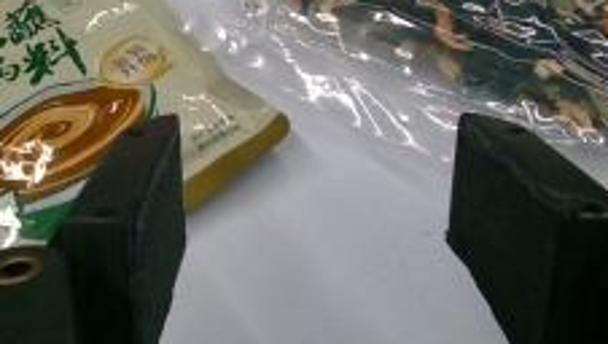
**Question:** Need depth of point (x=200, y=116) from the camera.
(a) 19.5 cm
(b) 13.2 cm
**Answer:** (a)

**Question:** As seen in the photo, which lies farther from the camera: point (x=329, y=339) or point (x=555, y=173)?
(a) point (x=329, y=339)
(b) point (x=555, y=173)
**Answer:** (a)

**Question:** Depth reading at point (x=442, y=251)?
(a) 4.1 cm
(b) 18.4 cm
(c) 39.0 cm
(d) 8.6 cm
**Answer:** (b)

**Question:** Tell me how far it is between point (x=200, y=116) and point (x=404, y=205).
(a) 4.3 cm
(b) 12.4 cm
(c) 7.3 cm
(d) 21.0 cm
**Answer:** (c)

